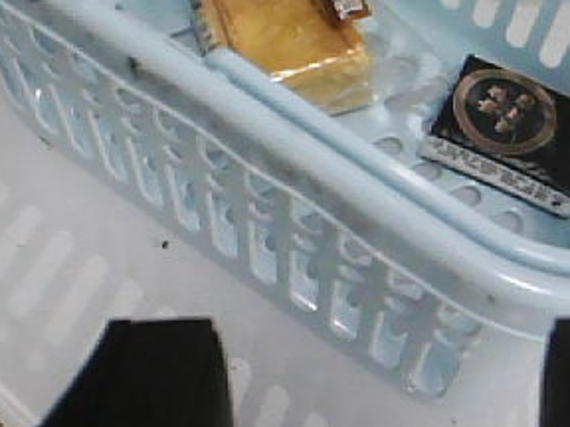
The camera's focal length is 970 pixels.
**Question:** please estimate depth for the spot at <299, 248>
Tell me briefly.
**Answer:** It's roughly 33.6 centimeters from the lens.

**Question:** distance camera the spot at <248, 119>
Tell me briefly.
**Answer:** Estimated at 24.3 centimeters.

**Question:** how far is it the spot at <375, 97> to the spot at <248, 119>
Tell me briefly.
**Answer:** roughly 22.9 centimeters

**Question:** What is the depth value of the spot at <2, 412>? Tell me briefly.
**Answer:** 39.7 centimeters, roughly.

